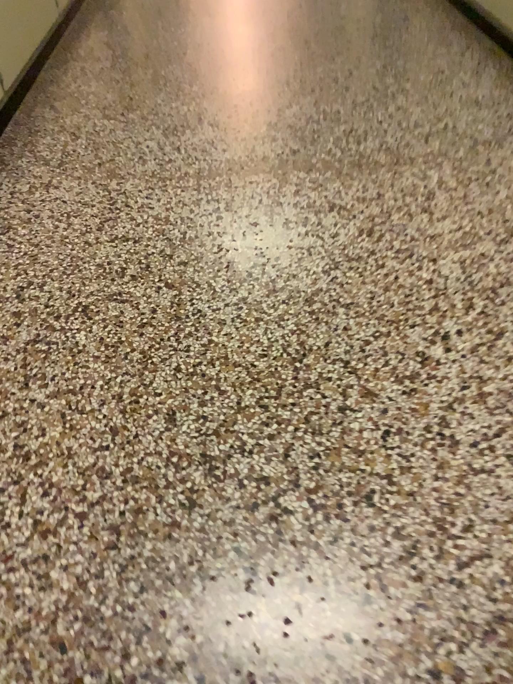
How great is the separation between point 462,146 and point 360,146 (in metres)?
0.44

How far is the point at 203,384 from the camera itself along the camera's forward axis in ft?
5.04

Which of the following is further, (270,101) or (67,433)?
(270,101)

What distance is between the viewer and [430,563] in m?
1.17

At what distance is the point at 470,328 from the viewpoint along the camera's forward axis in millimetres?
1651

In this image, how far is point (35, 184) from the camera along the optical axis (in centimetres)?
238

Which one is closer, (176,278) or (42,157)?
(176,278)

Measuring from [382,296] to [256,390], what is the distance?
0.54 m

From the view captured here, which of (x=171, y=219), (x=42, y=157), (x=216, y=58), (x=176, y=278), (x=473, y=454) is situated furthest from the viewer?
(x=216, y=58)

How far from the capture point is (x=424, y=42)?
348cm

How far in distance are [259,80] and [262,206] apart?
4.50ft

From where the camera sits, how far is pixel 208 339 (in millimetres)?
1666

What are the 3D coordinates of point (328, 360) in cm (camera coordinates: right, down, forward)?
(21, 7, 159)

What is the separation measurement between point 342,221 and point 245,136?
0.85 m

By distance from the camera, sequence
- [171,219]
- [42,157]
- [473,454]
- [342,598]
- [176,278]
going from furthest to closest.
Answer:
[42,157], [171,219], [176,278], [473,454], [342,598]

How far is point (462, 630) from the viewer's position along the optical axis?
1.08 metres

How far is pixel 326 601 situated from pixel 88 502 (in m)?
0.57

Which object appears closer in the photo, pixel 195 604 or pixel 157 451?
pixel 195 604

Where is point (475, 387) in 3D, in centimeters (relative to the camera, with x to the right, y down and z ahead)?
(58, 14, 149)

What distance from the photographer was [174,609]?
1.12m

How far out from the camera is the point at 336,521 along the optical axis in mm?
1239

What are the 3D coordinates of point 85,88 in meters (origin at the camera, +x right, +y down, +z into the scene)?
(-0.95, -1.38, 3.18)

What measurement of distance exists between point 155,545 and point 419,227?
143 centimetres
